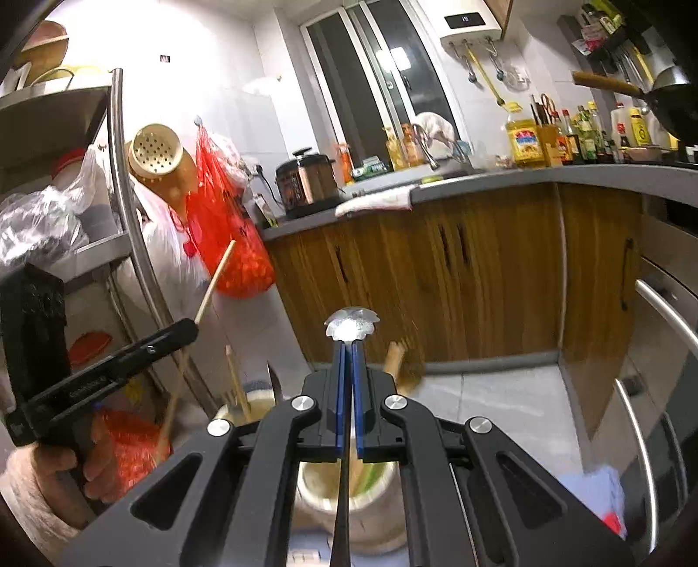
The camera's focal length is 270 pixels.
[request] does the red bag @ (236,261) sit further than 2000mm away from the lens
(A) No
(B) Yes
[reply] A
[request] Tell me if the steel shelf post @ (136,241) is nearer to the camera than 600mm.
(A) No
(B) Yes
[reply] B
[request] Can you tell how far the spot at pixel (446,318) is from the camera?
(A) 1973mm
(B) 971mm
[reply] B
[request] What's the depth to the spot at pixel (521,204)?
(A) 710mm
(B) 2529mm
(C) 1340mm
[reply] A
[request] is the camera less than 300mm away from the spot at pixel (195,390)
(A) Yes
(B) No
[reply] B
[request] Which object, the spot at pixel (256,181) or the spot at pixel (497,365), has more distance to the camera?
(A) the spot at pixel (497,365)
(B) the spot at pixel (256,181)
[reply] B
[request] How far do you reckon the spot at pixel (198,216) is from the spot at pixel (308,507)?
(A) 2702mm
(B) 814mm
(C) 1214mm
(D) 1811mm
[reply] B
[request] Tell me how far into the scene the spot at pixel (198,216) sits, measured from the camera.
(A) 1474mm
(B) 727mm
[reply] B
